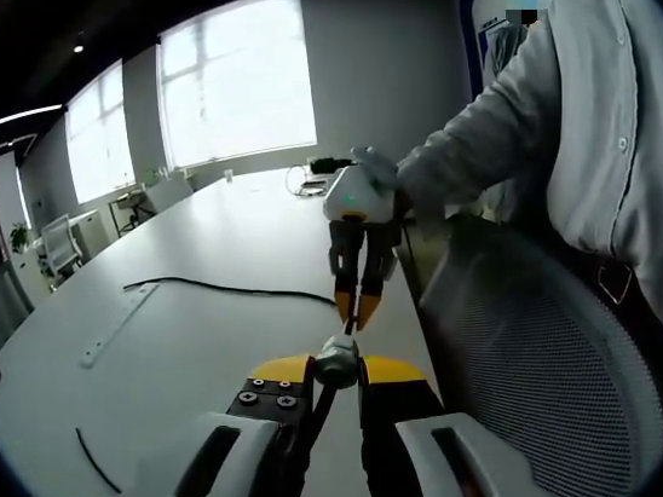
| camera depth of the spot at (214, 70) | 1.98 m |
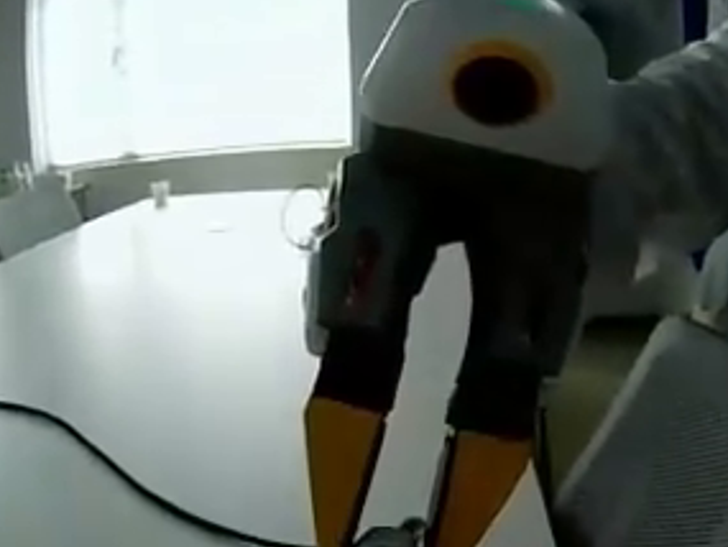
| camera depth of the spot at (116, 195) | 2.50 m |
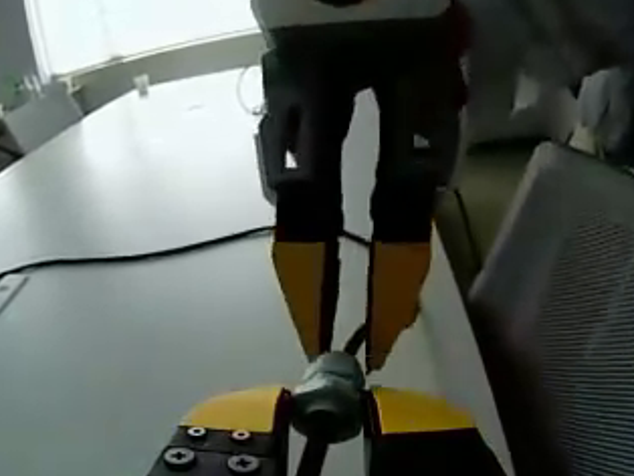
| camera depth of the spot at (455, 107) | 0.16 m |
